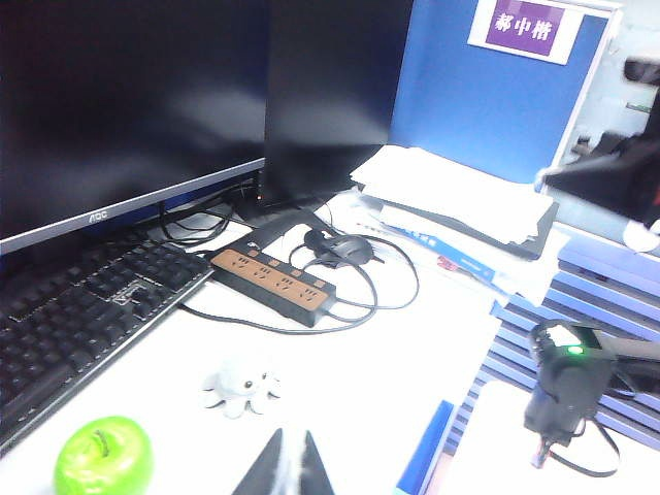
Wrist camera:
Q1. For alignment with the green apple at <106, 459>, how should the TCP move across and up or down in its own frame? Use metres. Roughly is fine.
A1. Move the gripper 0.18 m left and 0.26 m down.

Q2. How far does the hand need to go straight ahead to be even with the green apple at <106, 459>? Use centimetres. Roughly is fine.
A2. It's 19 cm.

